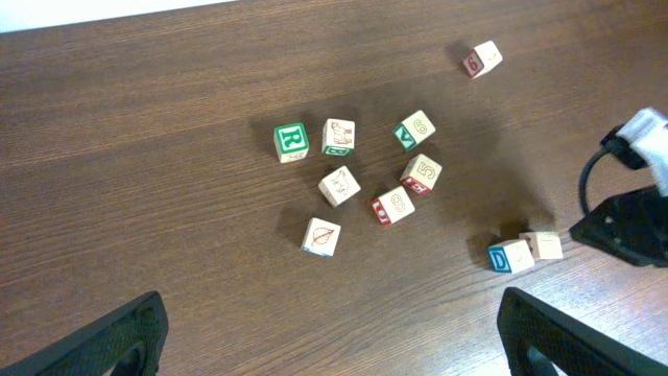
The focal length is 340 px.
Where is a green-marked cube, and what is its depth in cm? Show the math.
Position in the image: (290, 139)
Opposite edges: (276, 146), (307, 139)
Span in pixels = sqrt((307 - 276)^2 + (146 - 139)^2) = 32 px
Actual span: about 3.3 cm
Distance from the camera = focal length * actual span / span in pixels = 340 * 3.3 / 32 = 35.1 cm
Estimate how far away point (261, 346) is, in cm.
33.0
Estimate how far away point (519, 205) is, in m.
0.421
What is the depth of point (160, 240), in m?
0.332
